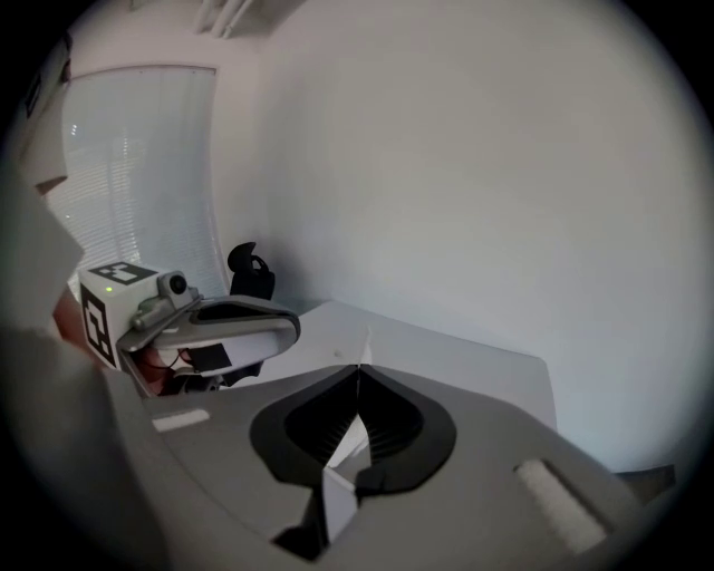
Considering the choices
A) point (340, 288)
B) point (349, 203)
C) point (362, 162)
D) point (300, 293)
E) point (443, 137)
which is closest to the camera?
point (443, 137)

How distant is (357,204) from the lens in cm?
55.8

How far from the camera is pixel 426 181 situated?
399 millimetres

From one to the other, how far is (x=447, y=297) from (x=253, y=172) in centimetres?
119.2

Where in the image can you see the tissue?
(348, 444)

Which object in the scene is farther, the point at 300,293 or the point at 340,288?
the point at 300,293

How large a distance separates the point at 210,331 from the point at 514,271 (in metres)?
0.565

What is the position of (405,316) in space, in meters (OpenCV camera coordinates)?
(0.172, 0.124, 0.596)

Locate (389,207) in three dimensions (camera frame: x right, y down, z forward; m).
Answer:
(0.098, -0.233, 0.496)

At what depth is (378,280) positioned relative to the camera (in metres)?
0.614

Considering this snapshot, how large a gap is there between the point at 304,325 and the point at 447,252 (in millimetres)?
557

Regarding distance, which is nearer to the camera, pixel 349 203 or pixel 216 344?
pixel 216 344

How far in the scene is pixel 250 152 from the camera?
772 millimetres

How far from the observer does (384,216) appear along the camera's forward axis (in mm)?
519

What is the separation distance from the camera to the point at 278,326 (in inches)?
4.12

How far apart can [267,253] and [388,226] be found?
81.6cm

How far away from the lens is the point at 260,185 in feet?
2.670

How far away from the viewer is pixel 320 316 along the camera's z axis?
685 mm
